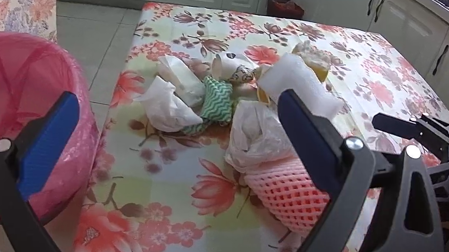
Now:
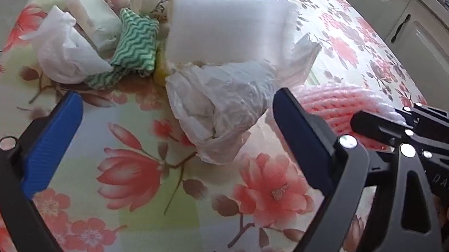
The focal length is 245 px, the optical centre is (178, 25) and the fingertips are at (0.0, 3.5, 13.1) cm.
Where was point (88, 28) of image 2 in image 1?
[180, 91]
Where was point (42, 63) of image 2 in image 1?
[150, 118]
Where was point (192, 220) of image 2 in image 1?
[255, 222]
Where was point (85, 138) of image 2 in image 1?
[181, 168]
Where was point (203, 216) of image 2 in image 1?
[262, 220]
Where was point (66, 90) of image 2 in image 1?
[166, 136]
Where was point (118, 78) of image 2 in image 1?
[204, 127]
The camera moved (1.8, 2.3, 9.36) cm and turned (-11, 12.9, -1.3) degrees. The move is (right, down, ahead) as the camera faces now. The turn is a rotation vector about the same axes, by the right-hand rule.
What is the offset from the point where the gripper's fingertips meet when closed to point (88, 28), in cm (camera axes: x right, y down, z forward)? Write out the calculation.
Match in image 1: (180, 91)
Lens distortion: too large to triangulate
Depth by eye ≈ 24.1 cm
Right of the camera ≈ -9.3 cm
Down from the camera ≈ 0.3 cm
From the fingertips = (right, down, depth) - fingertips = (-9.3, 0.3, 24.1) - (0.0, 3.5, 13.1) = (-9.3, -3.2, 11.0) cm
Would closing now pinch that exact spot? no
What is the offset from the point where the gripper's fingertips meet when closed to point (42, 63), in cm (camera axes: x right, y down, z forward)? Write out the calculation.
Match in image 1: (150, 118)
Lens distortion: too large to triangulate
Depth by eye ≈ 18.0 cm
Right of the camera ≈ -11.3 cm
Down from the camera ≈ 3.2 cm
From the fingertips = (right, down, depth) - fingertips = (-11.3, 3.2, 18.0) - (0.0, 3.5, 13.1) = (-11.3, -0.3, 4.9) cm
Would closing now pinch that exact spot? no
